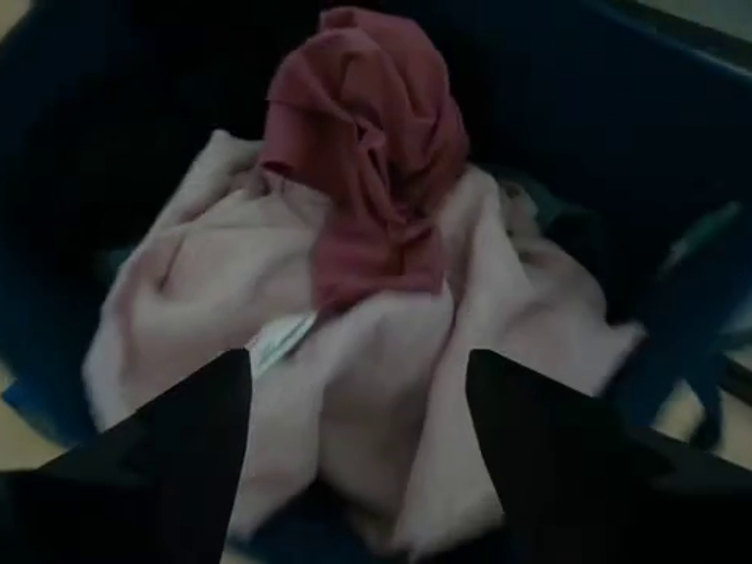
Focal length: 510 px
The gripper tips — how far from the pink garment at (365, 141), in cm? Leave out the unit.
16.9
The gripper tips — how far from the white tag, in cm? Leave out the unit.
12.0
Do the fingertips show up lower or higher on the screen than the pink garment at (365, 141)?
lower
